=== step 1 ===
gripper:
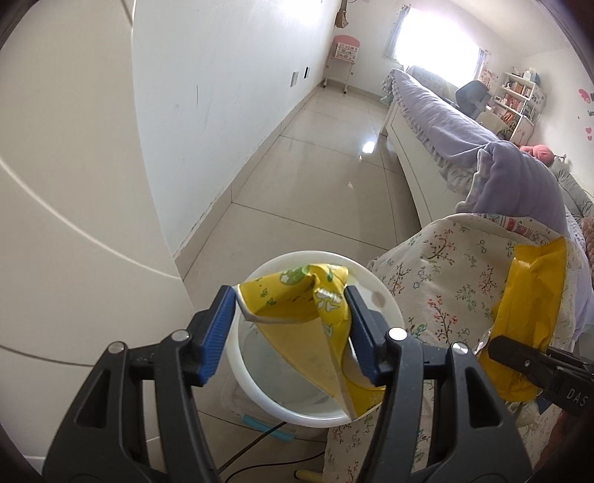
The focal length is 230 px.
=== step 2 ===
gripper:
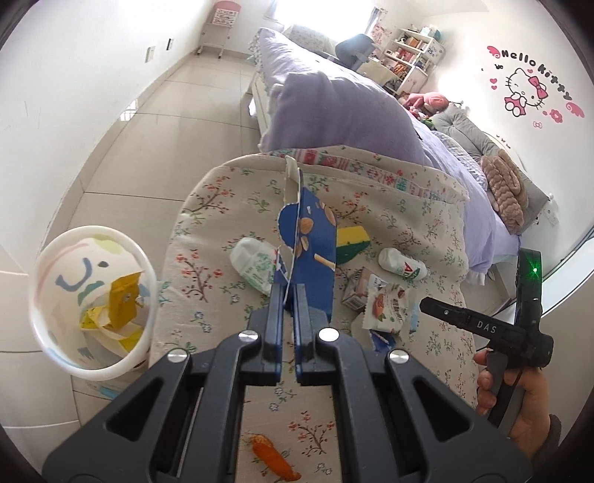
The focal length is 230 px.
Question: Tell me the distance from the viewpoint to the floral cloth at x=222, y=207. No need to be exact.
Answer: 0.30 m

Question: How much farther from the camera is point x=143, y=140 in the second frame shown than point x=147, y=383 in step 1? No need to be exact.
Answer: 0.56 m

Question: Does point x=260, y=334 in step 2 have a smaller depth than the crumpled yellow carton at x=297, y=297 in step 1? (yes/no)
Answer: Yes

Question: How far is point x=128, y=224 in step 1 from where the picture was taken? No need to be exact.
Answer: 0.16 m

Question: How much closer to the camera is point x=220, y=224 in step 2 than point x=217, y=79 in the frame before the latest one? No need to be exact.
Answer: 0.10 m

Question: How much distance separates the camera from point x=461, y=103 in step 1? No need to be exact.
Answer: 1.44 m

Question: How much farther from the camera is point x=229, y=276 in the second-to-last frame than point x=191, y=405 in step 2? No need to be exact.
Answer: 0.51 m

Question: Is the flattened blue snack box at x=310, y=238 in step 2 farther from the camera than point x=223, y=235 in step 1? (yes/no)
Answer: No

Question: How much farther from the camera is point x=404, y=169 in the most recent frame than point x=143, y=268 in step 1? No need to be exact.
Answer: 0.11 m

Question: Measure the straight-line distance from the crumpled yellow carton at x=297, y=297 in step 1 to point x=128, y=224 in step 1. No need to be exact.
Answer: 0.16 m

